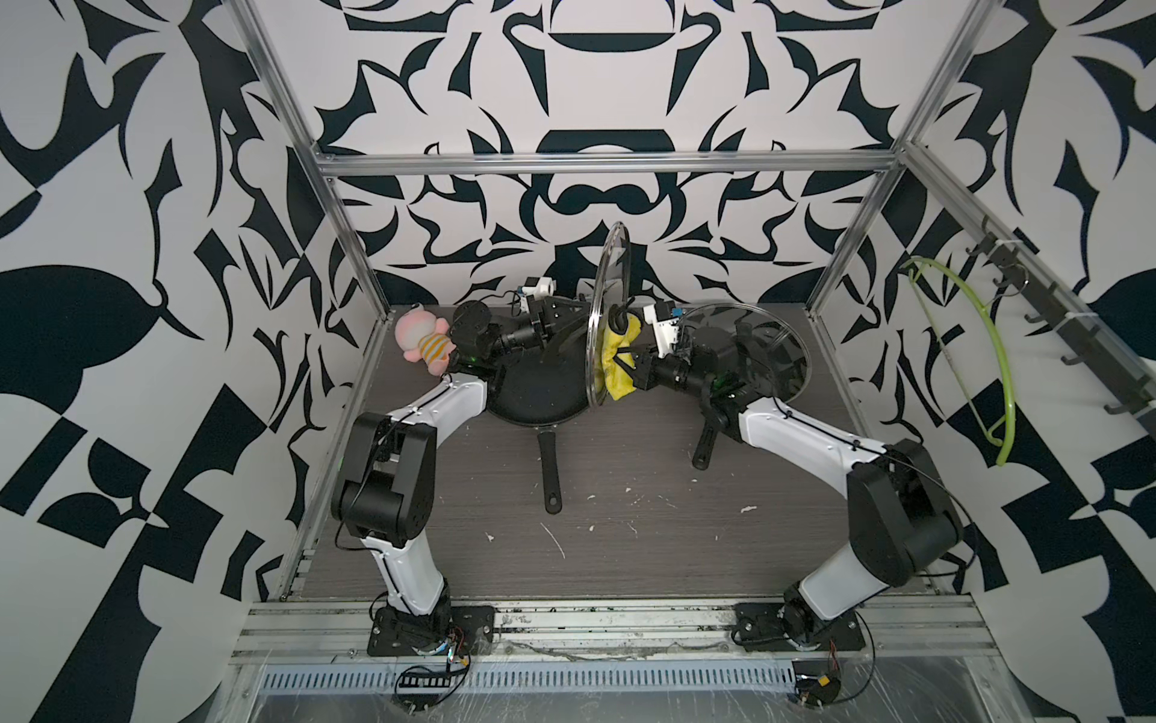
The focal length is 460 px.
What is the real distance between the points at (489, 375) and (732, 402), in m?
0.366
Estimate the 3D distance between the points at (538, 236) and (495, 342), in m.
0.467
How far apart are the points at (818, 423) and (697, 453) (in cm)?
30.3
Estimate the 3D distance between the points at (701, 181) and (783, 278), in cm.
39.1
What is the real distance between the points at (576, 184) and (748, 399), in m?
0.625
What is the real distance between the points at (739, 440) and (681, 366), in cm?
14.9
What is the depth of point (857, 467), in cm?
48.6
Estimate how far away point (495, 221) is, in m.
1.078
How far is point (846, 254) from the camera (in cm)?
111.6
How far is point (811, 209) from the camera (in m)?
1.064
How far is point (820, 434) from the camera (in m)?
0.547
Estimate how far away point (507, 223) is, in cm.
108.4
